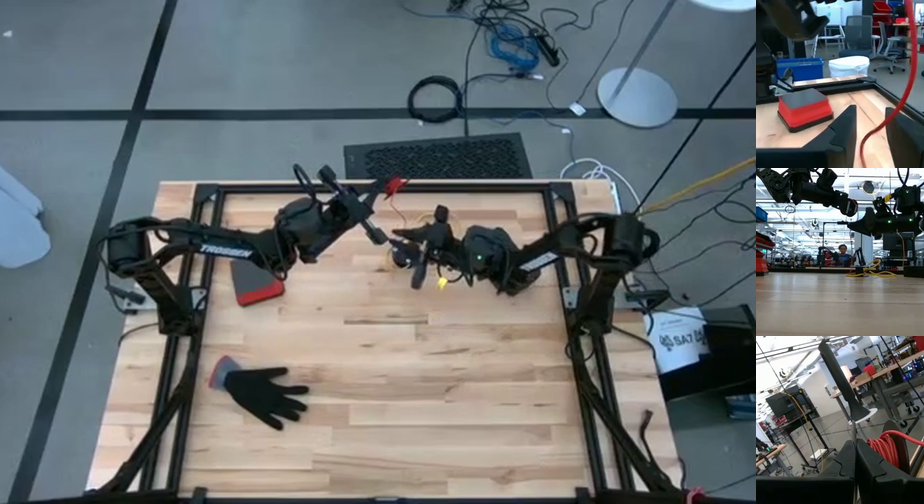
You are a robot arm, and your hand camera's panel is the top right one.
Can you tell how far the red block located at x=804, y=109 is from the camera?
0.39 m
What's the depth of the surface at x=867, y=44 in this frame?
2.84 m
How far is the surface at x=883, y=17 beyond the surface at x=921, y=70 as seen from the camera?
0.81 m
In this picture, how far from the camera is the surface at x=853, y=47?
3.01 m
